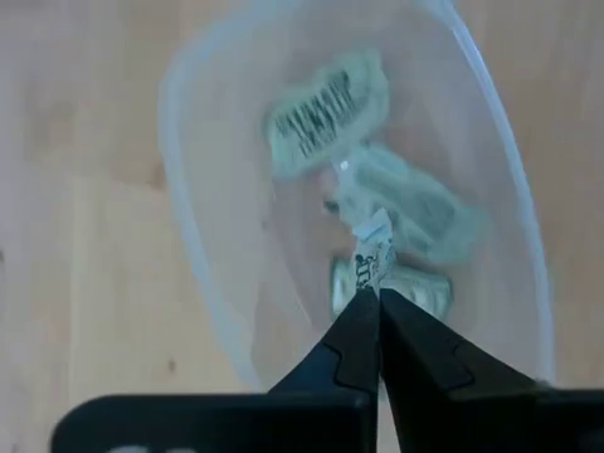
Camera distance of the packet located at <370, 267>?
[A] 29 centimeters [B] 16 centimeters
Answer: B
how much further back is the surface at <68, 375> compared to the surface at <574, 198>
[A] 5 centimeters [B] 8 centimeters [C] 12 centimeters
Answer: B
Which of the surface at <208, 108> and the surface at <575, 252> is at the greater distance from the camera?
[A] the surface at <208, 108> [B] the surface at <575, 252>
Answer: A
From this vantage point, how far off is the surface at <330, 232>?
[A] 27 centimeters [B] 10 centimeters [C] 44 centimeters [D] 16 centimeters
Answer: D
